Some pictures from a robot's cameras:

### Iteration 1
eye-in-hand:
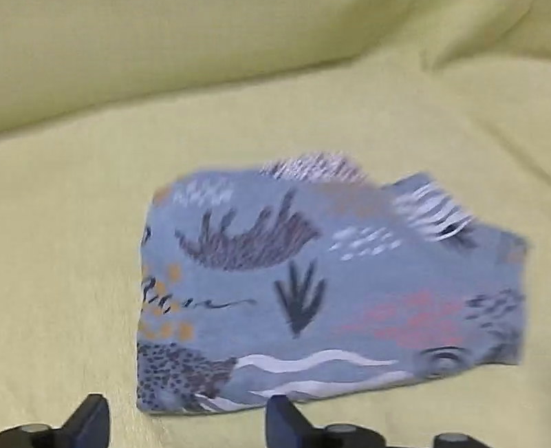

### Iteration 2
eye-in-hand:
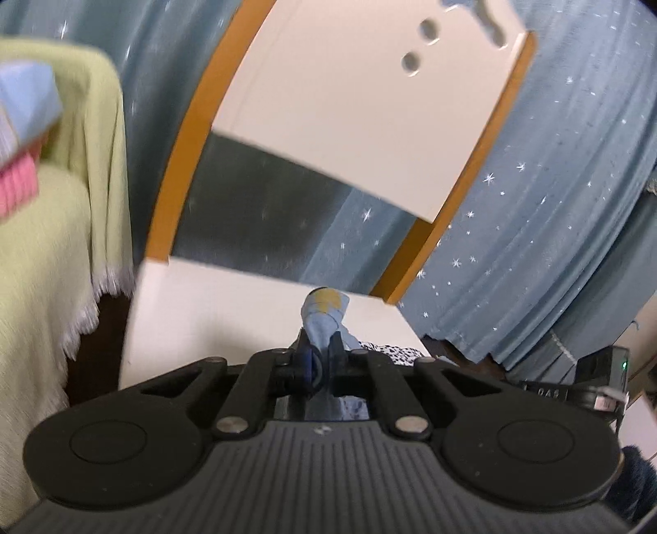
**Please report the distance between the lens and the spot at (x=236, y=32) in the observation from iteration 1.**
647 mm

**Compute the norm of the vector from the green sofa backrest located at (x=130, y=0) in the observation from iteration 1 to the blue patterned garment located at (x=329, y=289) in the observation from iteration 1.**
445 mm

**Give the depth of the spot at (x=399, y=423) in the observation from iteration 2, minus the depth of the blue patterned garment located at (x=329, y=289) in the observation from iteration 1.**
-316 mm

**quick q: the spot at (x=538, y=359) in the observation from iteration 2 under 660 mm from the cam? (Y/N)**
N

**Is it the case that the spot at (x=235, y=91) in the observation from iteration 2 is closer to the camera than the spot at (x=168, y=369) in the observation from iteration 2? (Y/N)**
N

